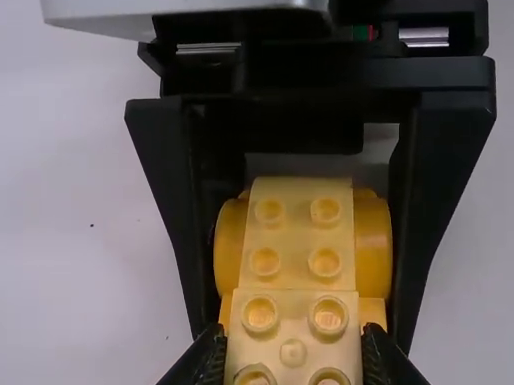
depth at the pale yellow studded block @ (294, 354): 0.087 metres
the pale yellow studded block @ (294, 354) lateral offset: 0.001 metres to the right
